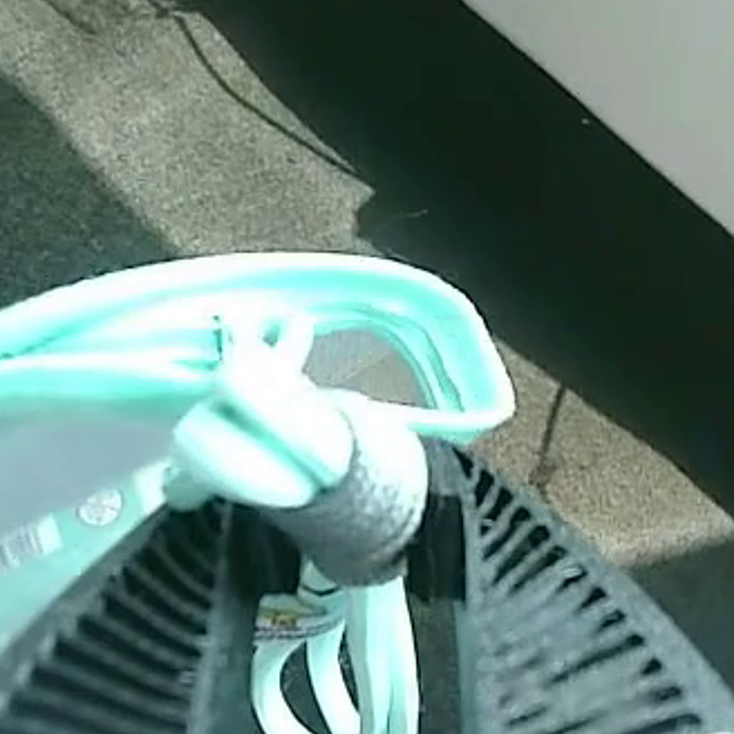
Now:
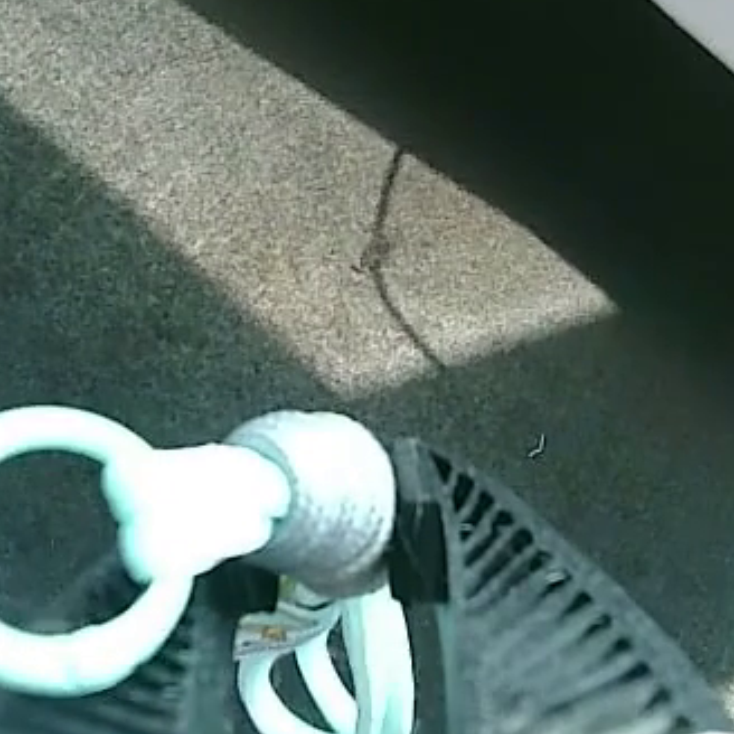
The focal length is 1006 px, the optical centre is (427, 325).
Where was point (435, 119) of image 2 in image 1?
[590, 363]
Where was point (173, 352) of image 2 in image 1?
hidden
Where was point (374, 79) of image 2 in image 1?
[542, 328]
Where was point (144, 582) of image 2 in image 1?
on the gripper
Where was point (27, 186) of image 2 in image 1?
hidden
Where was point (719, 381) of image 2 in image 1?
out of view
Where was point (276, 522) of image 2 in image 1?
on the gripper
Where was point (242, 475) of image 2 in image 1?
on the gripper
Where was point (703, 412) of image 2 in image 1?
out of view
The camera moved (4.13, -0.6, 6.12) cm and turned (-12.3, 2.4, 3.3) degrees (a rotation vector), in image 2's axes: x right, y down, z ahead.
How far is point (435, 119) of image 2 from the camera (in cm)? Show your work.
Same point in image 1: (590, 363)
Lens distortion: small
Corrected for the turn = (590, 363) rotated by (12.3, -2.4, -3.3) degrees = (545, 137)
Parallax in x = 545 - 435 = 110 px
Pixels from centre = 545 - 427 = 118 px
Depth = (focal length * move right - pixels from centre * move ahead) / parallax = (1006 * 4.13 - 118 * 6.12) / 110 = (4154.78 - 722.16) / 110 = 3432.62 / 110 = 31.2 cm
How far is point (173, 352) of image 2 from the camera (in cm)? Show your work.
Same point in image 1: hidden, so can't triangulate
Depth ~ 27.7 cm
